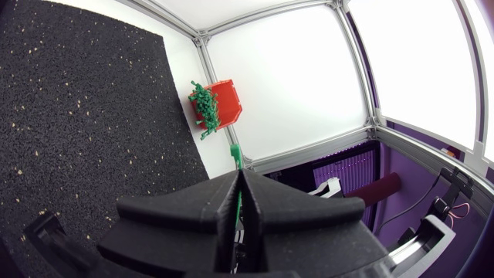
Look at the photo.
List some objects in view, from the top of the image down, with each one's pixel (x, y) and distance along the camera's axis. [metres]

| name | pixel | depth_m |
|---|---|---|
| green plastic piece | [206, 103] | 0.455 |
| red plastic bin | [229, 107] | 0.726 |

